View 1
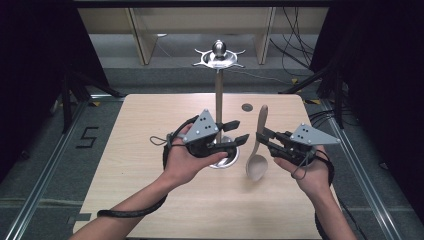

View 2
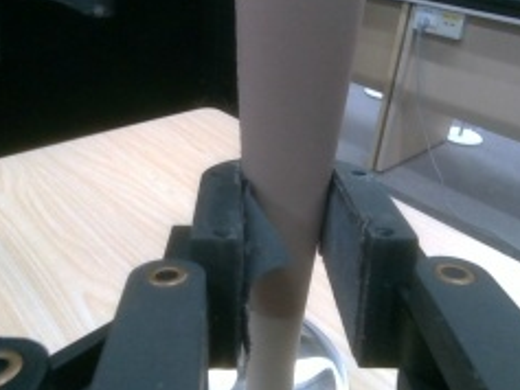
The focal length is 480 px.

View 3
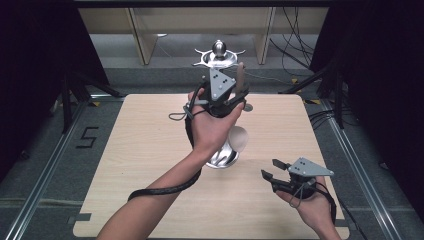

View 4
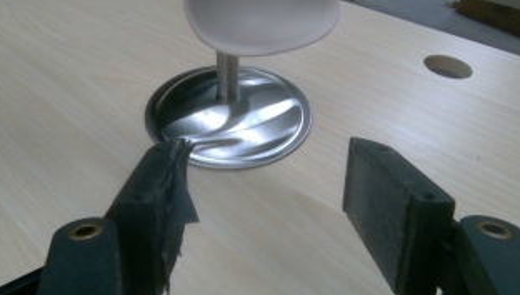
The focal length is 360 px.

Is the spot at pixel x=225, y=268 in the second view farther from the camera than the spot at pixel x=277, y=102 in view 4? no
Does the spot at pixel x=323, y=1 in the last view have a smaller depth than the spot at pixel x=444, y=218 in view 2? yes
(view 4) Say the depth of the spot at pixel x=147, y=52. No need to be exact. about 0.4 m
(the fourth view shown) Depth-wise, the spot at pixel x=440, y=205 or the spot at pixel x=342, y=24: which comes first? the spot at pixel x=440, y=205
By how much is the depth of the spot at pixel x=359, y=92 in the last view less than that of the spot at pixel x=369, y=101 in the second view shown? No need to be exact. 2.0 m
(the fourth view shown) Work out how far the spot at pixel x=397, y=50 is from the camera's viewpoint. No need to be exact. about 0.4 m
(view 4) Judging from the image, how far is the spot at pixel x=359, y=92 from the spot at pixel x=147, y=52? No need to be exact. about 0.2 m
